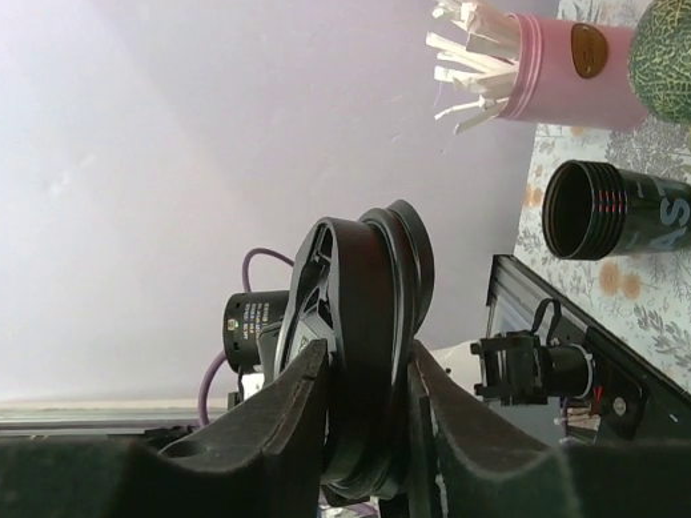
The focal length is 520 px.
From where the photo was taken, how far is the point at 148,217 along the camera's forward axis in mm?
838

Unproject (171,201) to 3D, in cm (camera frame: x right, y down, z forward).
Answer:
(-27.1, -8.9, 83.2)

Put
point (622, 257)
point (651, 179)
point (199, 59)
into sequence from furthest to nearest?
point (199, 59)
point (622, 257)
point (651, 179)

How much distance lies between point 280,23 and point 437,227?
1.289 feet

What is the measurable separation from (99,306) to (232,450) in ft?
2.946

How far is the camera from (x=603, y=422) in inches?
22.85

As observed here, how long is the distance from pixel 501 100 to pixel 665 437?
0.371 m

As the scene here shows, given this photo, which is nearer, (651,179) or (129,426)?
(651,179)

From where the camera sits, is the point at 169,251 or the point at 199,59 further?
the point at 169,251

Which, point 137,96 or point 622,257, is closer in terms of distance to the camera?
point 622,257

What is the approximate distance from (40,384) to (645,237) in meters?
0.945

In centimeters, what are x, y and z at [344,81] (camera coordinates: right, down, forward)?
(-0.1, -26.4, 79.4)

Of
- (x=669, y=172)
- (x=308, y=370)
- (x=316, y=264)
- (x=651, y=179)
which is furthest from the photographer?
(x=669, y=172)

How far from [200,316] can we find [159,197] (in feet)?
0.681

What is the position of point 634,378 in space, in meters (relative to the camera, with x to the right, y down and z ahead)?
(0.306, 0.127, 0.532)

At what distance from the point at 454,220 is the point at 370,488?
77.9cm

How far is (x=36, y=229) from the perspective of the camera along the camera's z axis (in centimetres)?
83.1

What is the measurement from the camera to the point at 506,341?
578mm

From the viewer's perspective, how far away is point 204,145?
80.8cm

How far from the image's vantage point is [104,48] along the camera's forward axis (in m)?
0.756

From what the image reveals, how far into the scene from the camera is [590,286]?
626 millimetres

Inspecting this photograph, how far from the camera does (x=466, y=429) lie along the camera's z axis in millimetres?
80

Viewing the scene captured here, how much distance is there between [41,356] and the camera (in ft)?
2.943
